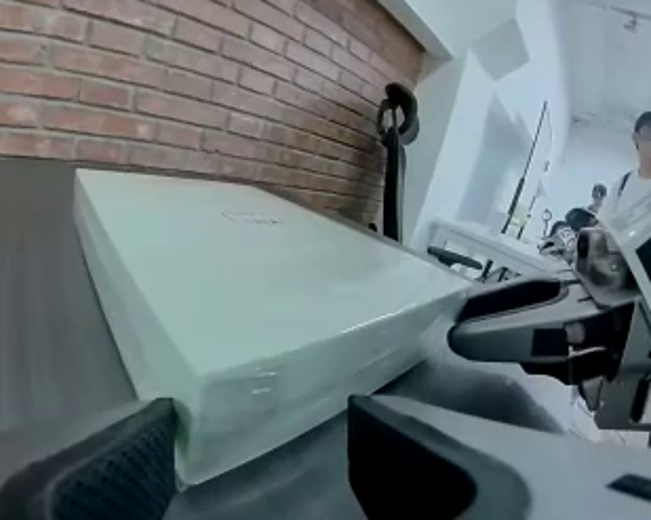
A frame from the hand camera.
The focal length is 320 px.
Tell me the distance from the viewpoint to the spot at pixel column 41, row 93. I need it in cm. Tell me briefly.
The depth is 40.3 centimeters.
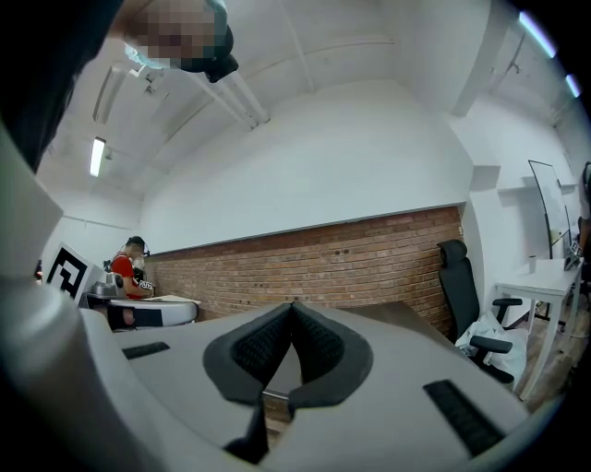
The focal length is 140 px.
Tell me the distance from the viewpoint to the spot at pixel column 336, row 226. I need it in cm. Tell me briefly.
The depth is 112.3 centimeters.
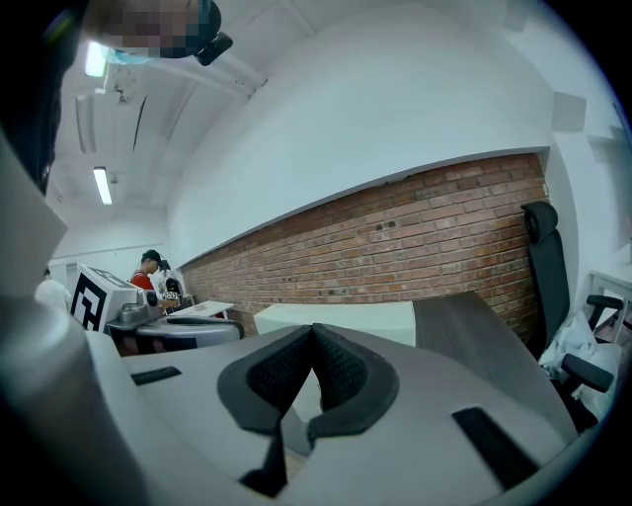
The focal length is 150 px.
Tell me the distance from the viewpoint to the spot at pixel column 275, row 250. I need it in cm. Tell me briefly.
The depth is 121.2 centimeters.
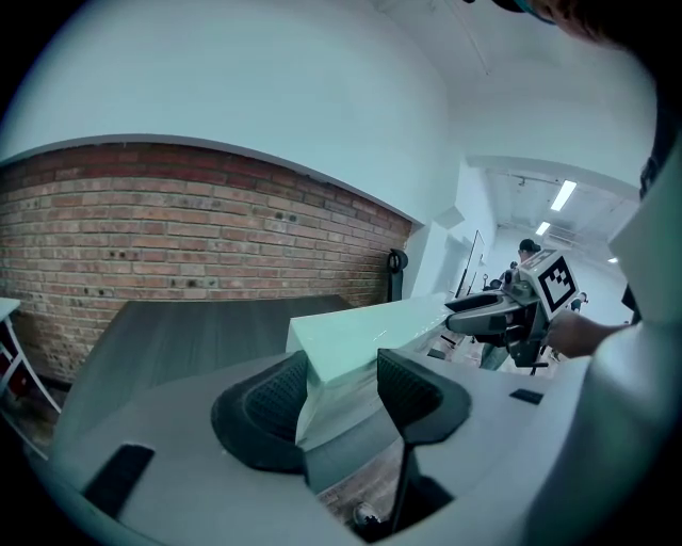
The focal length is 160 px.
Tell me the distance from the viewpoint to the spot at pixel column 210, row 162. I need it in cm. Tell me briefly.
The depth is 47.8 centimeters.
